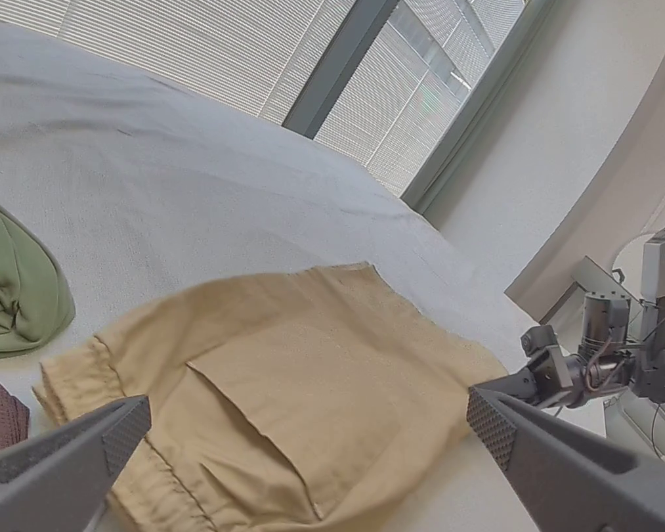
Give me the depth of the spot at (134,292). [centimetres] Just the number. 24.8
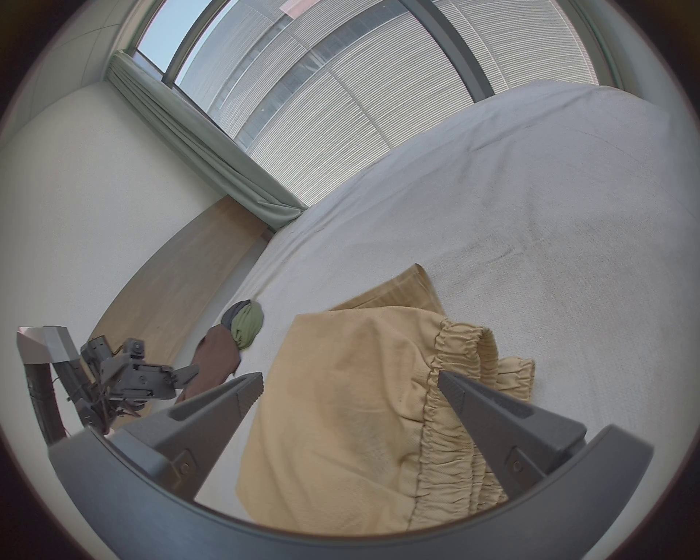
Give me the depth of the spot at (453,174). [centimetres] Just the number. 29.4
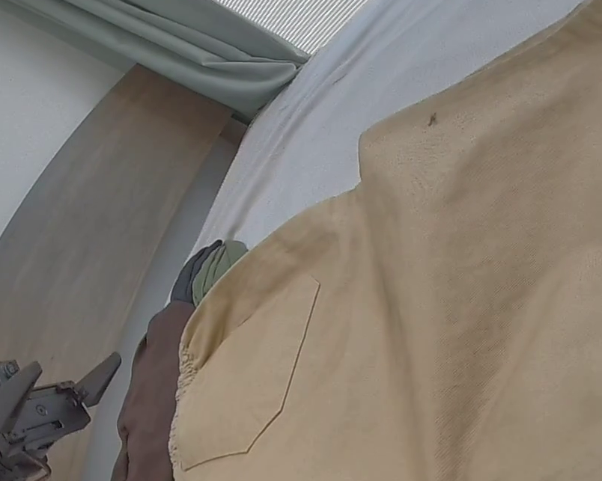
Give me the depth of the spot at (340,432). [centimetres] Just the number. 16.6
